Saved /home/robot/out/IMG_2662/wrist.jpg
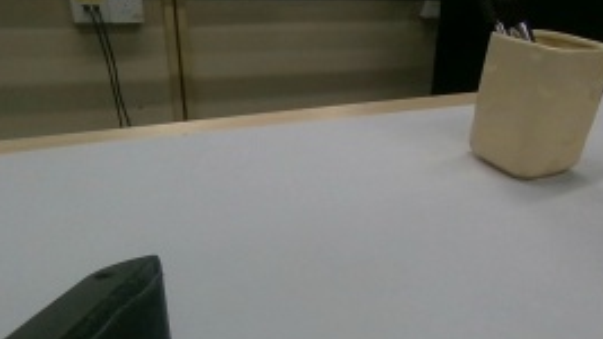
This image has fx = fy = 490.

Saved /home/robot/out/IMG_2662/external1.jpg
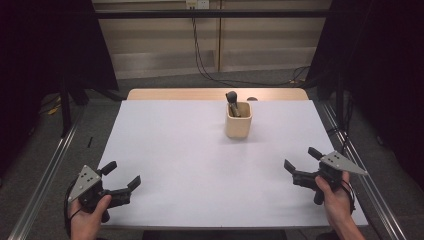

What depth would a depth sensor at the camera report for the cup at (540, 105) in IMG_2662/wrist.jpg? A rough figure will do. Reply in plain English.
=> From where the picture was taken, the cup at (540, 105) in IMG_2662/wrist.jpg is about 38 cm away.
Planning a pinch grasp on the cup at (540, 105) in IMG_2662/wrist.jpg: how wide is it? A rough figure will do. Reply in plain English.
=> The cup at (540, 105) in IMG_2662/wrist.jpg is approximately 10 cm in width.
